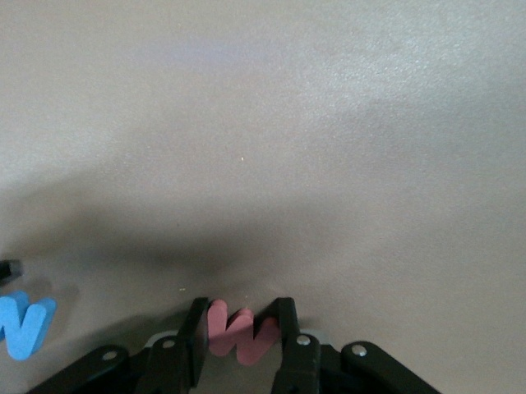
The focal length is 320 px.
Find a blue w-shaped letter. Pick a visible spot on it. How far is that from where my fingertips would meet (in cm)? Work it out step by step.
Where the fingertips would meet: pixel (243, 314), depth ≈ 16.4 cm
Blue w-shaped letter: pixel (23, 322), depth ≈ 15.2 cm
Ahead = object depth - fingertip depth = 15.2 - 16.4 = -1.2 cm
Right of the fingertips ≈ -10.6 cm
Down from the fingertips ≈ 0.1 cm
Straight-line distance = √(ahead² + right² + down²) = √((-1.2)² + (-10.6)² + 0.1²) = 10.7 cm
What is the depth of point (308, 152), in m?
0.147
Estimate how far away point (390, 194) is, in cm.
14.8
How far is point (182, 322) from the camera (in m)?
0.159
